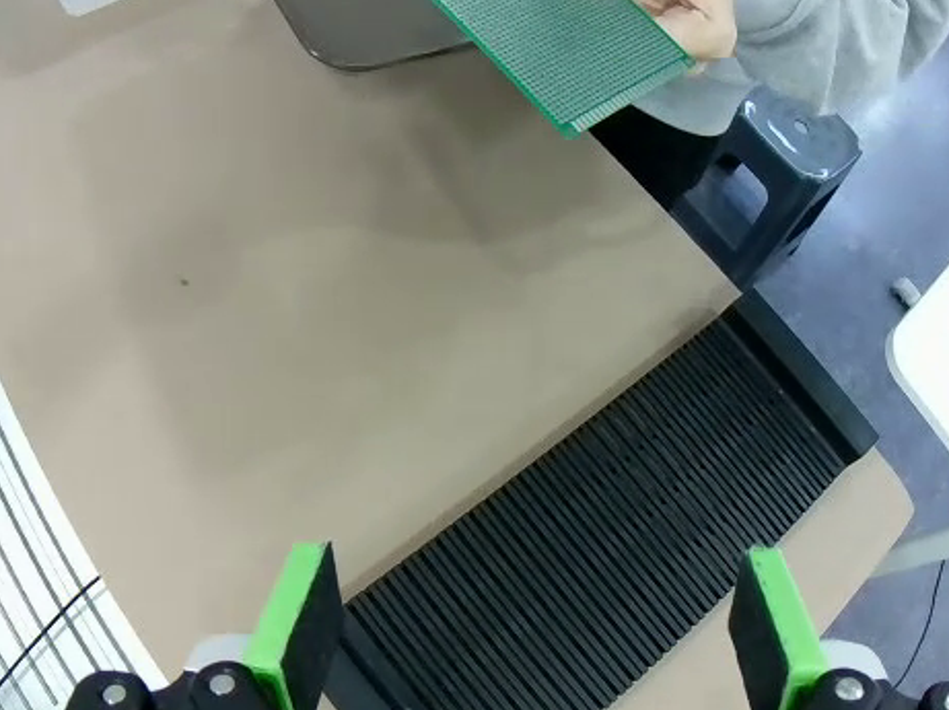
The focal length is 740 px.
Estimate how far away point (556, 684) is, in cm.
49.9
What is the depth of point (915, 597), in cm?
149.0
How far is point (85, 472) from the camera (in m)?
0.503
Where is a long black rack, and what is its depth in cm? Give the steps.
Location: (616, 534)
Opposite edges: (523, 469), (672, 648)
Apparent size = sqrt((672 - 523)**2 + (648 - 469)**2) = 233 px
True size ~ 18.1 cm
Distance from the camera = focal length * true size / apparent size = 740 * 18.1 / 233 = 57.5 cm
